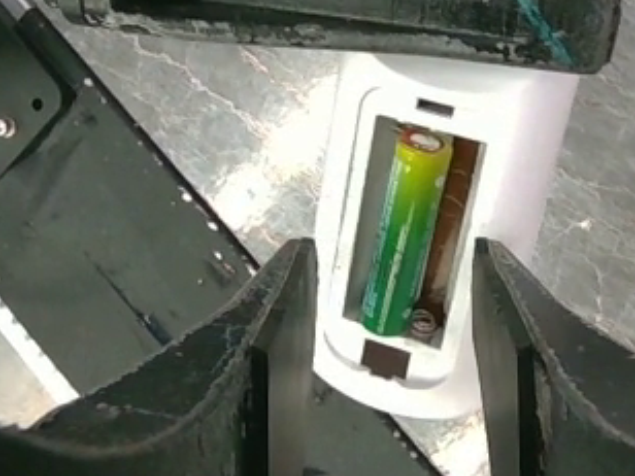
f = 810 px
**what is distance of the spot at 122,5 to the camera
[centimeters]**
12.9 centimeters

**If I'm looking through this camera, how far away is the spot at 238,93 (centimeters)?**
37.6 centimeters

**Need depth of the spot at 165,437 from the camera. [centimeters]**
6.7 centimeters

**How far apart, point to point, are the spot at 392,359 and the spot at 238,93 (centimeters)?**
23.3 centimeters

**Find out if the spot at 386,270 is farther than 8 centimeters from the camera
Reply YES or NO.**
YES

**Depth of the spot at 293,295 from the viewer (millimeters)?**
123 millimeters

